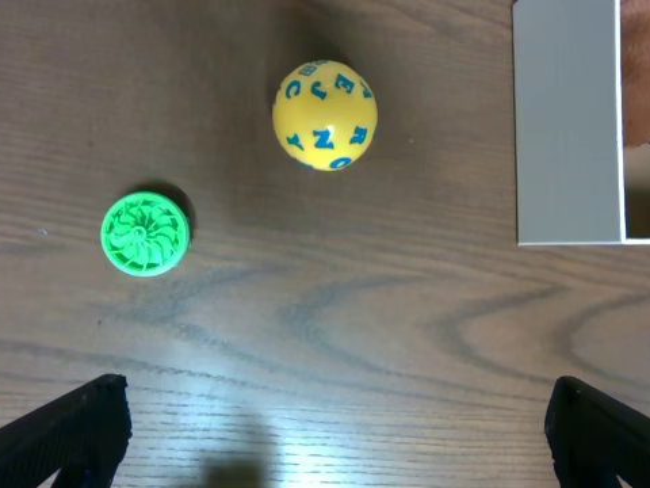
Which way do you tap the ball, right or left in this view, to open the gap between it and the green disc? right
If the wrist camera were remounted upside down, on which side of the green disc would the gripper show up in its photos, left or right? left
